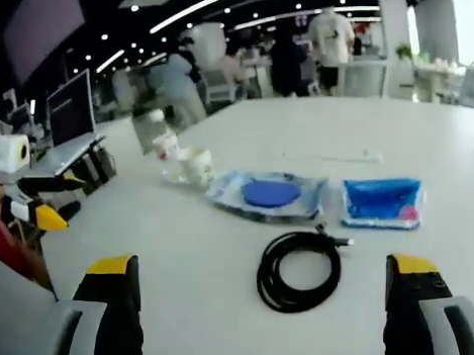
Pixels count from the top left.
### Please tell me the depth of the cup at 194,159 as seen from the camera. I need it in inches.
15.9 in

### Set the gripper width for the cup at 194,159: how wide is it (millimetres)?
61 mm

